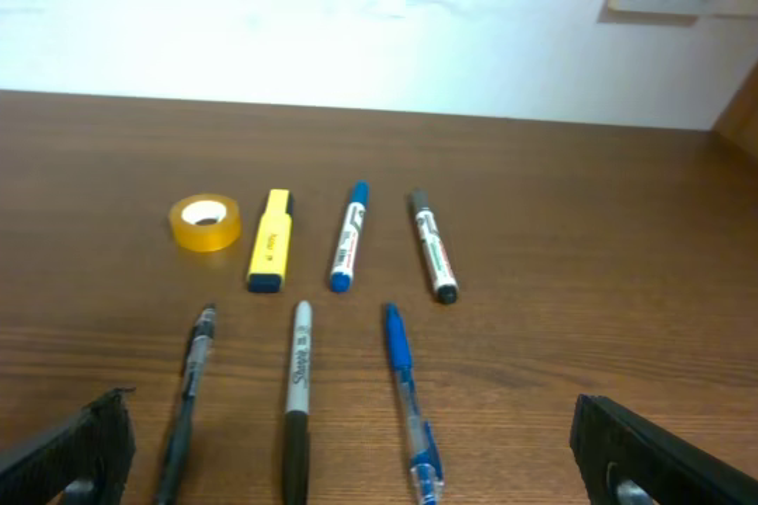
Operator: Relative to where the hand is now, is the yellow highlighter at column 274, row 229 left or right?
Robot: Easy: left.
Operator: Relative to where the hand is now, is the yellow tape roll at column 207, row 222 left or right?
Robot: Easy: left.
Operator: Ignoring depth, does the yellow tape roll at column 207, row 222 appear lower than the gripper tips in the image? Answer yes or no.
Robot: No.
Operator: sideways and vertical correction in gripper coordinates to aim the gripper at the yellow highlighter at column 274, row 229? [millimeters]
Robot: You'd move 68 mm to the left and 64 mm down.
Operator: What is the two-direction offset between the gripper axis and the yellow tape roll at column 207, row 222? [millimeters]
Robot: The sideways and vertical offset from the gripper's axis to the yellow tape roll at column 207, row 222 is 126 mm to the left and 63 mm down.
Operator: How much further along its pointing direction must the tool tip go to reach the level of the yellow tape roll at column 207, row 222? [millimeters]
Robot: 280 mm in the pointing direction.
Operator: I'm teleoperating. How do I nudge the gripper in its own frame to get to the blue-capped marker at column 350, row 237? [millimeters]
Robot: The TCP reaches the blue-capped marker at column 350, row 237 after a tool-frame translation of 7 mm to the left, 70 mm down and 263 mm forward.
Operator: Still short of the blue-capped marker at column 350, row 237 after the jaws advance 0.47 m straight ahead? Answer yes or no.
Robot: No
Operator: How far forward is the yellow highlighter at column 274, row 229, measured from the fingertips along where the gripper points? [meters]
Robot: 0.267 m more.
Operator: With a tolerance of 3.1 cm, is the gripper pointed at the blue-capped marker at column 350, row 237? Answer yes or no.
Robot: No
